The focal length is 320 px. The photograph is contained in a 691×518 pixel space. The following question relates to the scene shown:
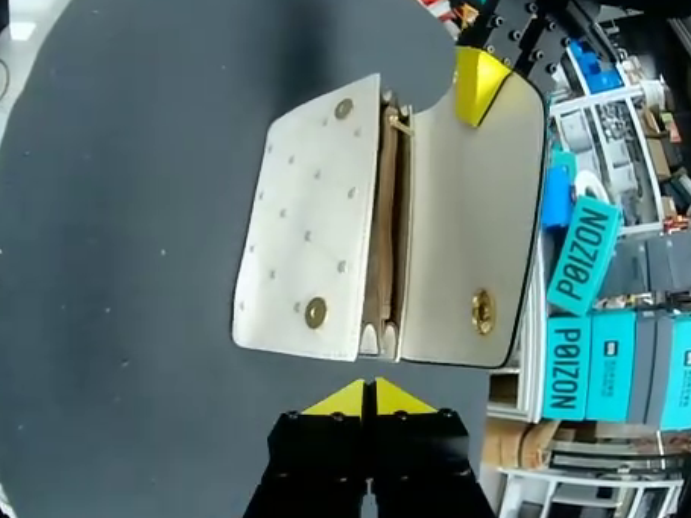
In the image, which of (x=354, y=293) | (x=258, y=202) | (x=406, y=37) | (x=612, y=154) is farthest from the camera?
(x=612, y=154)

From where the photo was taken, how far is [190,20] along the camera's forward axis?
0.746 feet

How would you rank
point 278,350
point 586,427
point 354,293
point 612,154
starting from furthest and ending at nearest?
point 586,427, point 612,154, point 278,350, point 354,293

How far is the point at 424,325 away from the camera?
163 mm

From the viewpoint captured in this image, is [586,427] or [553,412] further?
[586,427]

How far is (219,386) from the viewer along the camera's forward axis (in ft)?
0.756

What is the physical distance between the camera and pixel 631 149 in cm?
167.7

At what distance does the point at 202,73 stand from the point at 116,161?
11.6cm

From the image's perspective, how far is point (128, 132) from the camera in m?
0.197

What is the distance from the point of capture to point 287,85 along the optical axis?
0.302 meters

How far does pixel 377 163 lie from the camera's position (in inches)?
7.34

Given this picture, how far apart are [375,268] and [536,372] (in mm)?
934

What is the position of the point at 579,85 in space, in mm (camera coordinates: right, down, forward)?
(2087, -1593, 2019)

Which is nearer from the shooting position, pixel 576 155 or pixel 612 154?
pixel 612 154

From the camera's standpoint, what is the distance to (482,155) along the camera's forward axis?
13.7 cm

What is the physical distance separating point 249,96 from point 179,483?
350mm

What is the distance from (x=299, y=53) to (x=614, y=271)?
4.204 ft

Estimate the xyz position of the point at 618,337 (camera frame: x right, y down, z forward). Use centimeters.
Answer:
(80.3, 23.7, 67.3)

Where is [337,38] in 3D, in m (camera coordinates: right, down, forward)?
(-0.015, -0.295, 0.358)

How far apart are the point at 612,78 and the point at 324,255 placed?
313.8 cm

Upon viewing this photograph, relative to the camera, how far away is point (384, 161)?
0.615 ft

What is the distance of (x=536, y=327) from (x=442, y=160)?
906 mm

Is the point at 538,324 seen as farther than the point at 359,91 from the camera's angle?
Yes
